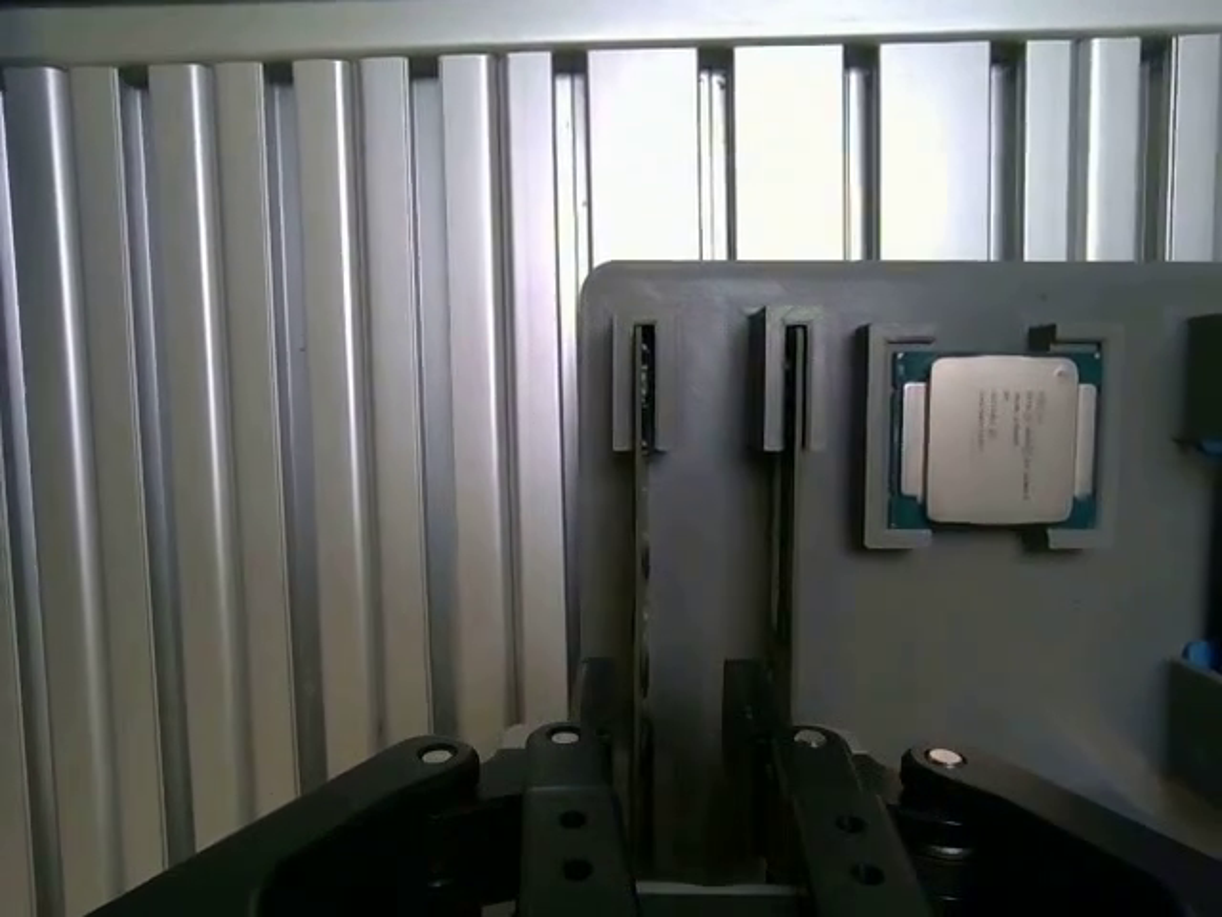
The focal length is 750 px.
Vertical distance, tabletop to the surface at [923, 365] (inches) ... 0.8
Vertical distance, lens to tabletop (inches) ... 8.3
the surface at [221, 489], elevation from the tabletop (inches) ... 0.0
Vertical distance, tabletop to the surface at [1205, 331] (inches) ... 0.6
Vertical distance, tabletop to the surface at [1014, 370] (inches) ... 0.9
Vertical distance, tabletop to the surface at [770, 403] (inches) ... 1.2
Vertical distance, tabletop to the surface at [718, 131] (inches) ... 0.0
